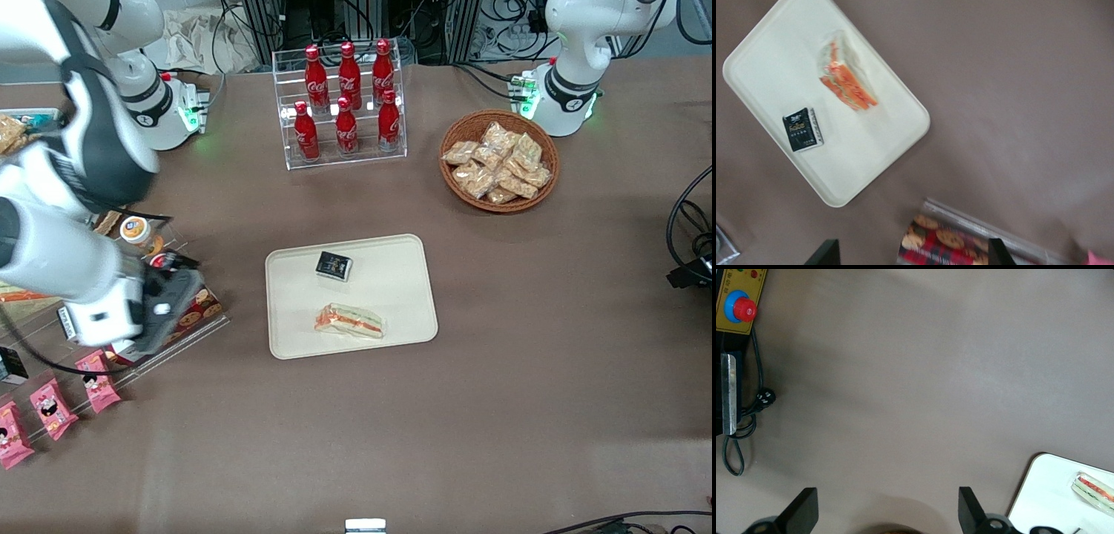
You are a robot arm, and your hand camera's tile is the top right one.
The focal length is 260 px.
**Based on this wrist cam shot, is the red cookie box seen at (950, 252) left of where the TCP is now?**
no

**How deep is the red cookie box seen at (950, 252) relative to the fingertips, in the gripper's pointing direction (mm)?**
~198 mm

